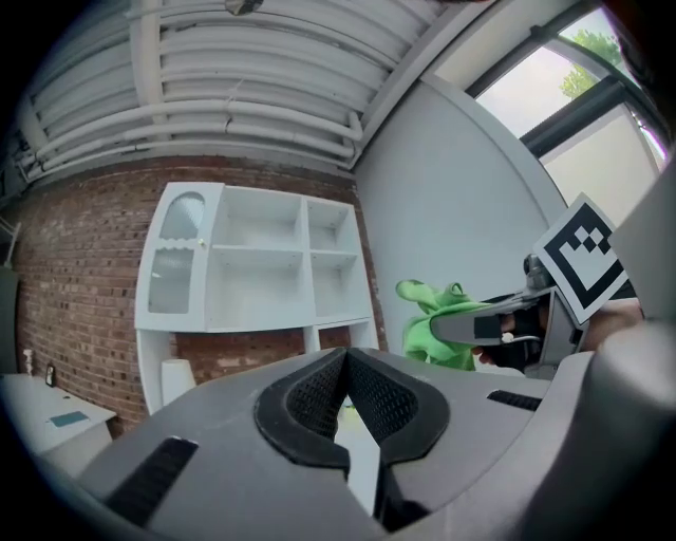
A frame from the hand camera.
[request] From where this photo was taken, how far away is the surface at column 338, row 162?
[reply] Looks like 1.250 m.
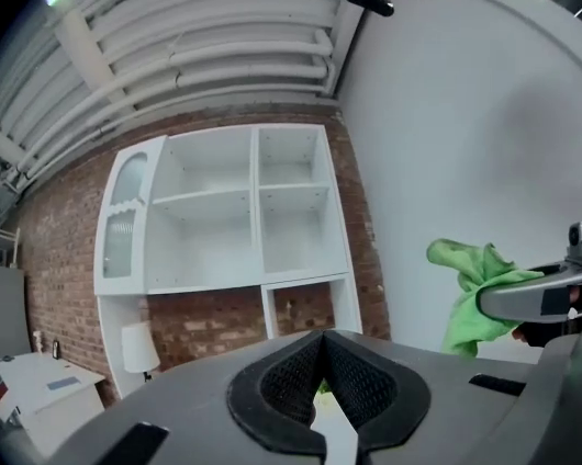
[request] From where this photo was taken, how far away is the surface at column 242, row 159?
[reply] Looks like 0.849 m.
